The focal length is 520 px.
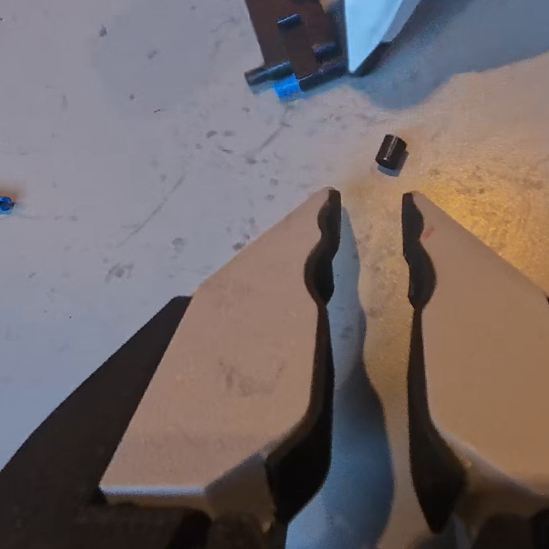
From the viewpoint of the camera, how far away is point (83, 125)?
0.653ft

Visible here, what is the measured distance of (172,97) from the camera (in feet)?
0.616

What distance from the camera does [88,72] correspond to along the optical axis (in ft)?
0.667

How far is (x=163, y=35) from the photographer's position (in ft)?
0.640

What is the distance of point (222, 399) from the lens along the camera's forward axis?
7.9cm

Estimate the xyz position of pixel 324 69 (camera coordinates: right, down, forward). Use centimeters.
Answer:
(1.7, -6.6, 16.3)

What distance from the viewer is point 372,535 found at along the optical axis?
0.137 meters

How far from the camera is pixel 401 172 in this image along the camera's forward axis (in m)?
0.153

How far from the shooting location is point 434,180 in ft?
0.486

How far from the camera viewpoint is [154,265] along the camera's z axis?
6.96 inches
